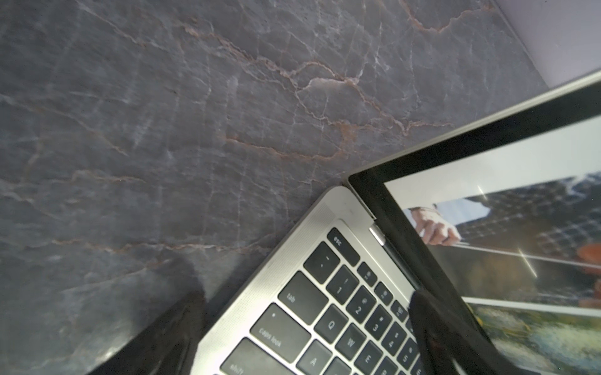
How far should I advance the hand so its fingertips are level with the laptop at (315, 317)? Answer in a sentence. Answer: Moving straight along its axis, the tool tip reaches the level of the laptop at (315, 317) after 0.7 cm.
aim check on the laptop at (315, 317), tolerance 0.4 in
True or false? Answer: false
